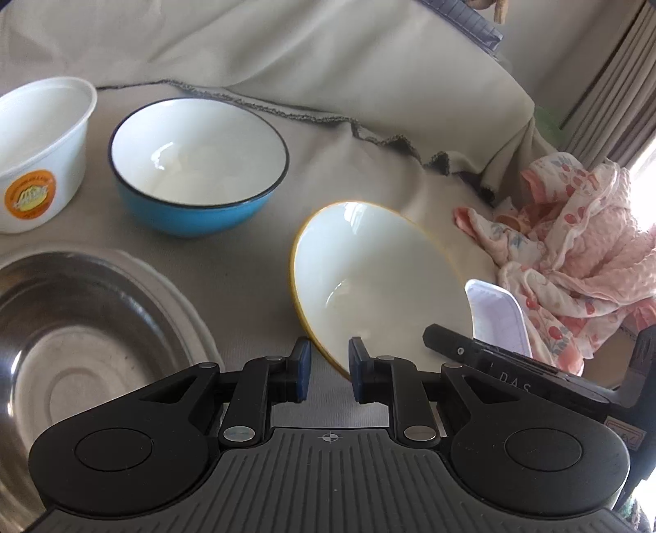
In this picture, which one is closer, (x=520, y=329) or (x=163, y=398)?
(x=163, y=398)

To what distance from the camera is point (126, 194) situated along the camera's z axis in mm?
160

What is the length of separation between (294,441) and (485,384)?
2.24 inches

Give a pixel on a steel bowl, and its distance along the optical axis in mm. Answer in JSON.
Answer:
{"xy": [74, 348], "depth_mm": 139}

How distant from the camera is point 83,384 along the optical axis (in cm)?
13.2

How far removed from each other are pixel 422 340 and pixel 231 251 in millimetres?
160

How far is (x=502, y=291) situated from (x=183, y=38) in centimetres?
54.5

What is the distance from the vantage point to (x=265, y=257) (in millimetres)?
253

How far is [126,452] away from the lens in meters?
0.048

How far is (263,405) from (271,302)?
0.162 metres

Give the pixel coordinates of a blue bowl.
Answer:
(196, 164)

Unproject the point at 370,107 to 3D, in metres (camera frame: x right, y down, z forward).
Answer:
(0.071, -0.281, 0.474)

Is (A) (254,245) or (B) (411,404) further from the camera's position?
(A) (254,245)

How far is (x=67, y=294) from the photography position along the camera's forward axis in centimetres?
13.5

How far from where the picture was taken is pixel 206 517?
0.037 meters

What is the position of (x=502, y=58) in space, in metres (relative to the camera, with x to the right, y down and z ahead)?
(0.520, -0.641, 0.650)

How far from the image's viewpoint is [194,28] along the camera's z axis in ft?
0.981

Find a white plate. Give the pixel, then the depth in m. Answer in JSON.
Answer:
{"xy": [196, 324], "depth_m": 0.149}

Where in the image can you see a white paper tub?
[40,135]

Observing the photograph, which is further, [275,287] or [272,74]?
[272,74]

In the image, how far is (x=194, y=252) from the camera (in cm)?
22.4
